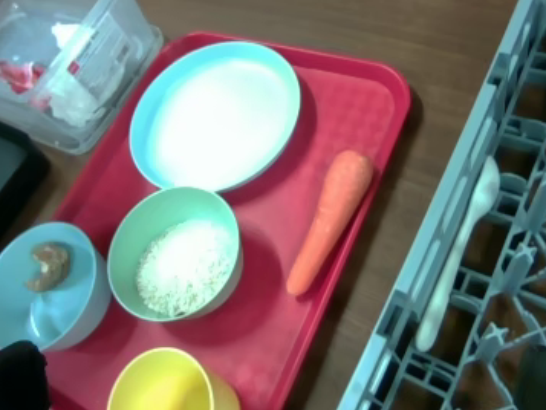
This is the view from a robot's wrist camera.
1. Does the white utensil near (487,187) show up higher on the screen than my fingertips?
yes
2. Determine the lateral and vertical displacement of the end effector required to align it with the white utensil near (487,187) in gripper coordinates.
right: 153 mm, down: 84 mm
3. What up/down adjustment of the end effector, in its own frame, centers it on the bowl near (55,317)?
down: 230 mm
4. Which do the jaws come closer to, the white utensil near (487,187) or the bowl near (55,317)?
white utensil
